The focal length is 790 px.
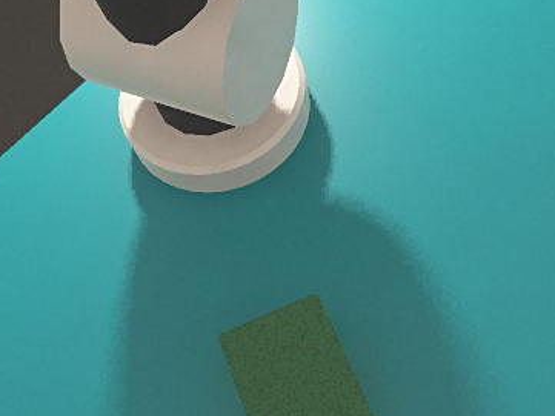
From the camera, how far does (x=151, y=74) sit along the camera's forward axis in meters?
0.48

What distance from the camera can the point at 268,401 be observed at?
474 millimetres

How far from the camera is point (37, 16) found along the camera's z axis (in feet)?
6.21

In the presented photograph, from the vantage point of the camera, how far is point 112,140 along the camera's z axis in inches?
24.07

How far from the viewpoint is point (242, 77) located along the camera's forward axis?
0.48 meters

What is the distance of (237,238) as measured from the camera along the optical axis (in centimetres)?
55.7

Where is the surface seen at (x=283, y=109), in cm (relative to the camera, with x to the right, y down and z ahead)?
(0.4, -7.0, 55.7)

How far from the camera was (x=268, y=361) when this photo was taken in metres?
0.48

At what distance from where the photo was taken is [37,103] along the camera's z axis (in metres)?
1.77

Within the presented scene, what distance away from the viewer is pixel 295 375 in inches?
18.84
